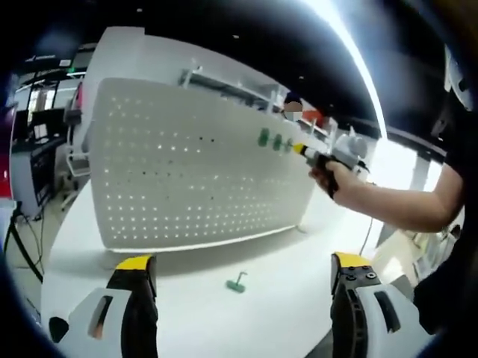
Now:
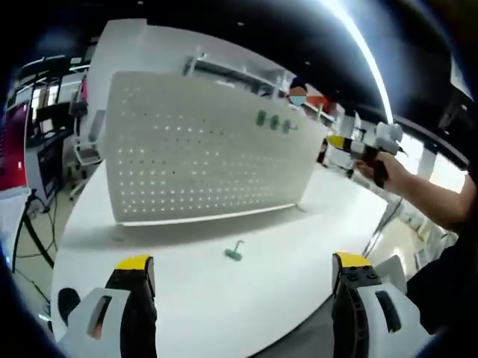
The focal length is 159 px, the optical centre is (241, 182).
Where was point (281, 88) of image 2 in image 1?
[275, 103]
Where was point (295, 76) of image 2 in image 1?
[289, 91]
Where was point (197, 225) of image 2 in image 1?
[194, 253]
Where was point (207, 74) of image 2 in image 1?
[202, 88]
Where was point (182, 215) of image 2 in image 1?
[177, 242]
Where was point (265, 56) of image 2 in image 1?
[260, 70]
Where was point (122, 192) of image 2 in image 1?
[110, 216]
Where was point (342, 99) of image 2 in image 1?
[336, 113]
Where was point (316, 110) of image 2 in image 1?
[310, 125]
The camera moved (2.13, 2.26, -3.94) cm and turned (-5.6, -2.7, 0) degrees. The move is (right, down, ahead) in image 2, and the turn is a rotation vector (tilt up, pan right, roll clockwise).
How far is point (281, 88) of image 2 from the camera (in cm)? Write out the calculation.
In image 1: (275, 103)
Lens distortion: too large to triangulate
Depth by eye ≈ 252.5 cm
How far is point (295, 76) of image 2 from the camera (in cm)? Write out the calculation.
In image 1: (289, 91)
Lens distortion: too large to triangulate
Depth by eye ≈ 318.5 cm
